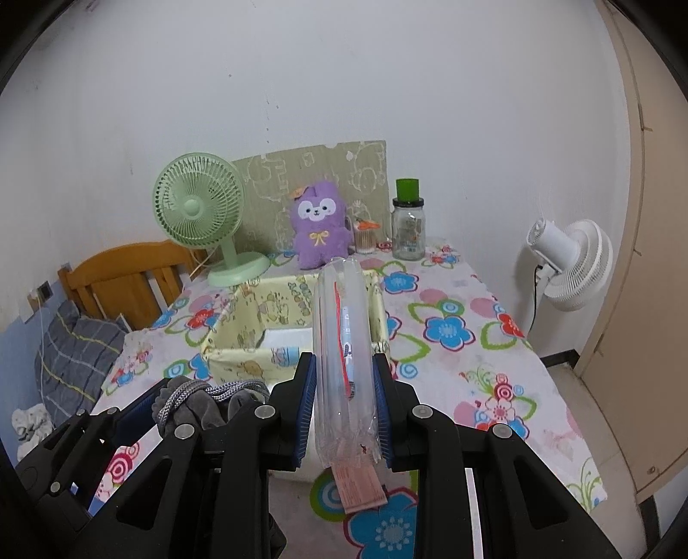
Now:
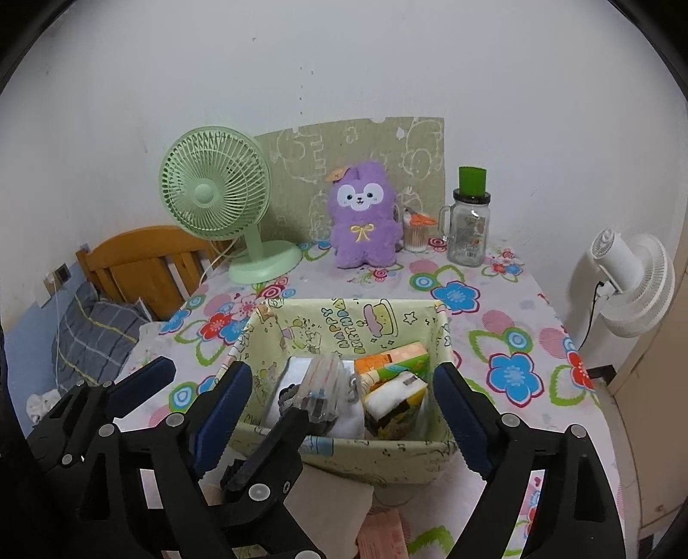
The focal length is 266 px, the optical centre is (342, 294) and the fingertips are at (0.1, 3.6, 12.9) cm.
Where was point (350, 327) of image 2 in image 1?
[309, 296]
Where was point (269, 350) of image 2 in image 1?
[250, 319]
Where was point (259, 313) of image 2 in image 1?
[241, 289]
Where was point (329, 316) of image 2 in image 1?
[293, 289]
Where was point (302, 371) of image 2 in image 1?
[274, 338]
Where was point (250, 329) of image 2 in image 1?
[236, 299]
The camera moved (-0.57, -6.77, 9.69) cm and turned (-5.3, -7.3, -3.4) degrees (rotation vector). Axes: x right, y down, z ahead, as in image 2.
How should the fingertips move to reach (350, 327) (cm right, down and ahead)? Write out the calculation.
In image 1: (309, 296)
Lens distortion: small
Without the rotation = (309, 296) rotated by (5.3, 7.3, 3.4) degrees = (344, 270)
Shift in y = 270 - 327 = -57 px
Pixels from centre = 270 - 294 = -24 px
Depth = (focal length · move down - pixels from centre · move ahead) / shift = (266 · (-6.77) - (-24) · 9.69) / (-57) = (-1800.82 - (-232.56)) / (-57) = -1568.26 / (-57) = 27.5 cm
Right of the camera = (x - centre x) · depth / focal length = (350 - 342) · 27.5 / 266 = 0.8 cm
Down from the camera = (y - centre y) · depth / focal length = (327 - 294) · 27.5 / 266 = 3.4 cm
Offset = (right, down, depth) - fingertips = (0.8, 3.4, 27.5) - (0.1, 3.6, 12.9) = (0.7, -0.2, 14.6) cm
Would the fingertips close on that exact spot? no
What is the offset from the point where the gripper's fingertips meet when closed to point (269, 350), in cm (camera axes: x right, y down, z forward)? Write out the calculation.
In image 1: (250, 319)
Lens distortion: small
Without the rotation = (250, 319) rotated by (5.3, 7.3, 3.4) degrees = (286, 290)
Shift in y = 290 - 350 = -60 px
Pixels from centre = 290 - 294 = -4 px
Depth = (focal length · move down - pixels from centre · move ahead) / shift = (266 · (-6.77) - (-4) · 9.69) / (-60) = (-1800.82 - (-38.76)) / (-60) = -1762.06 / (-60) = 29.4 cm
Right of the camera ≈ -8.3 cm
Down from the camera ≈ 6.4 cm
Offset = (right, down, depth) - fingertips = (-8.3, 6.4, 29.4) - (0.1, 3.6, 12.9) = (-8.4, 2.8, 16.5) cm
Would the fingertips close on that exact spot? no
